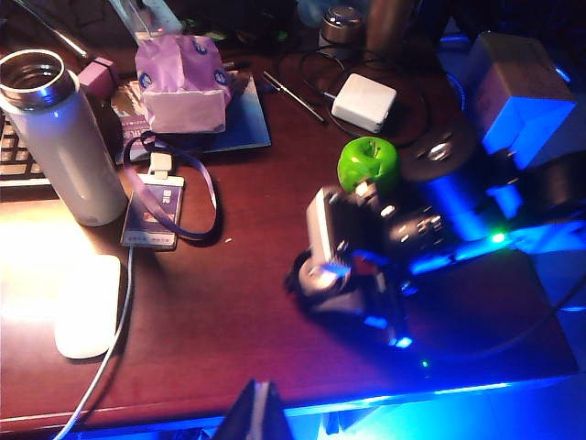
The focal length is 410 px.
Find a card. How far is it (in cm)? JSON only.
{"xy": [155, 214], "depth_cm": 50.6}
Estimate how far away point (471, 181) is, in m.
0.30
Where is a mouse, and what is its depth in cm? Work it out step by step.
Location: (88, 307)
Edge pixels: (79, 359), (98, 255)
Size in pixels = √((98 − 79)² + (359 − 255)²) = 106 px
Real size ≈ 11.3 cm
Depth = focal length × real size ÷ size in pixels = 410 × 11.3 ÷ 106 = 43.7 cm
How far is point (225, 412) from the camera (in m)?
0.41
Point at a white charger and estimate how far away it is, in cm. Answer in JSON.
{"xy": [363, 102], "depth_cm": 62.2}
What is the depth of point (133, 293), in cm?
46.0
